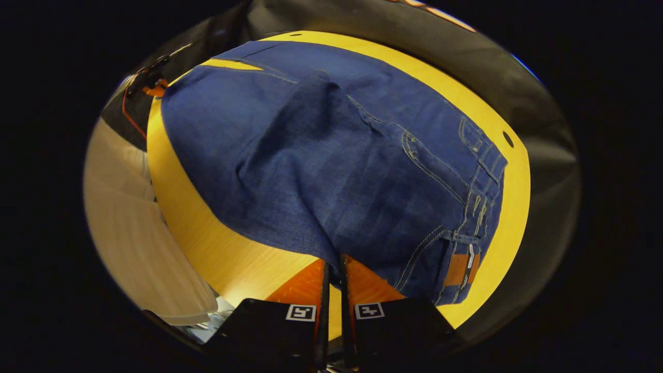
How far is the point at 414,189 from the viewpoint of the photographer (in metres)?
0.184

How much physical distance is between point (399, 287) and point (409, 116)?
0.264 m

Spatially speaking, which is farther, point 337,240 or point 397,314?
point 337,240

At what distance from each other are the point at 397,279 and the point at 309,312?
0.136 metres

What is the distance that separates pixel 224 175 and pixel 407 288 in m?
0.270

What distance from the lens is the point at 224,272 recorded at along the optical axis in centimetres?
17.0

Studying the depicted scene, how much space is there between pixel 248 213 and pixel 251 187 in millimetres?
33

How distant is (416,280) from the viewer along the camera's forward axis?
0.166 m

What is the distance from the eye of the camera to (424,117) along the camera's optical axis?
8.07 inches

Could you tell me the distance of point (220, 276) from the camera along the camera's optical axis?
169 millimetres

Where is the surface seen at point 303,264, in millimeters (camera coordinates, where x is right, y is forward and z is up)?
(-25, 173, -76)

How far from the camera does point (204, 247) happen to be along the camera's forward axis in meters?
0.172

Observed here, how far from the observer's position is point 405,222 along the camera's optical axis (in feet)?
0.571

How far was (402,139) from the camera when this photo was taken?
187 millimetres

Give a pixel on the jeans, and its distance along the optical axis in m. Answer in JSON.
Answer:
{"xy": [331, 155], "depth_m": 0.187}

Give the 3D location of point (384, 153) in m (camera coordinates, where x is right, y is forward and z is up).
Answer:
(0.068, 0.187, 0.067)
